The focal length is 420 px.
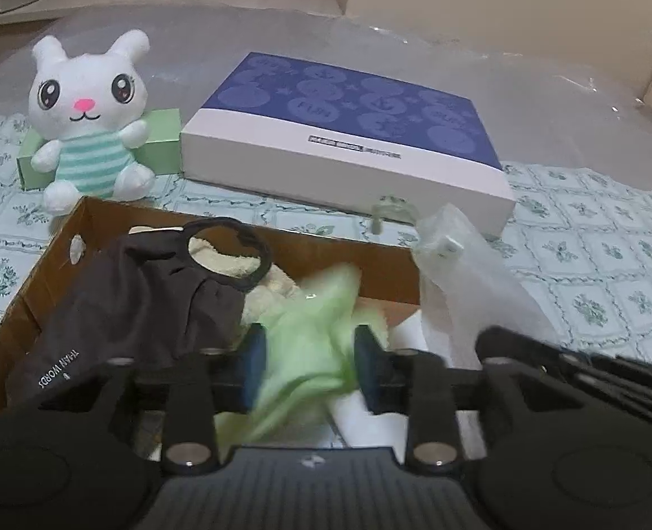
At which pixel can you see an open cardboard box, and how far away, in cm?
(42, 280), 25.0 cm

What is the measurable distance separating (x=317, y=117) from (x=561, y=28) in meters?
1.150

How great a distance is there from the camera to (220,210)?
1.352ft

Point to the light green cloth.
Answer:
(312, 325)

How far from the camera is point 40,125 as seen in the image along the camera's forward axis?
0.316 m

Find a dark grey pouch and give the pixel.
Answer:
(126, 320)

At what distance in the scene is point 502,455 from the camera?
0.058 meters

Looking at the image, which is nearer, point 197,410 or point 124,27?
point 197,410

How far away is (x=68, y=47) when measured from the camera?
0.644m

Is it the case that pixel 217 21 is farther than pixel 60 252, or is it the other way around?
pixel 217 21

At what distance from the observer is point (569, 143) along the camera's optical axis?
2.263 feet

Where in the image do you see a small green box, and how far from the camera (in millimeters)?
(160, 145), 404 millimeters

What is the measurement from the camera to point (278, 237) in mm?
318

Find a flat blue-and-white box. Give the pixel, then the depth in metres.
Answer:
(352, 139), 0.433 metres

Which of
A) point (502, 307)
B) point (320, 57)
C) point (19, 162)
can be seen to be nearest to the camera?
point (502, 307)

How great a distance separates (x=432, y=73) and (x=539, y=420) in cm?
85.2

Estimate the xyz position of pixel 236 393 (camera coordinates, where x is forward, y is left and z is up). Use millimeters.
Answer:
(92, 20, -30)

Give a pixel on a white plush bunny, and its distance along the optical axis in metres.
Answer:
[89,122], 0.325 metres

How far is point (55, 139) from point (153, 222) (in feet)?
0.482

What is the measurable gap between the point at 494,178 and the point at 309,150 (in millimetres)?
205

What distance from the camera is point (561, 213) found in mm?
512

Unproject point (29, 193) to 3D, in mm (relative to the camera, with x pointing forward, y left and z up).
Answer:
(373, 325, 72)

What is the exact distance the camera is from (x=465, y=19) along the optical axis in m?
1.049
